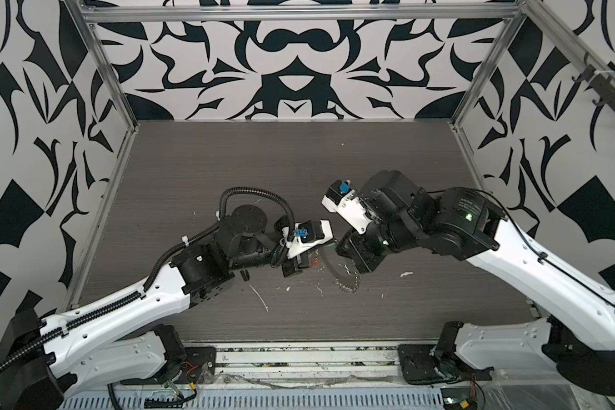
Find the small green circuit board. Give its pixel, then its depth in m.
(455, 401), 0.729 m
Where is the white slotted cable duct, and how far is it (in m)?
(356, 398), 0.721 m
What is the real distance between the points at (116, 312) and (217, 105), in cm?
85.9
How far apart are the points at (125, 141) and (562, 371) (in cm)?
126.8
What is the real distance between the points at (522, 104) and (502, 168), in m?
0.194
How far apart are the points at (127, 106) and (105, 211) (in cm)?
37.3
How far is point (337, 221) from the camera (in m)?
0.571
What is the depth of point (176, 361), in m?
0.652
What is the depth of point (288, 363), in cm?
76.6
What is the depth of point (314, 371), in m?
0.749
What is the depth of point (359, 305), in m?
0.840
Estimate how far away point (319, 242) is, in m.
0.549
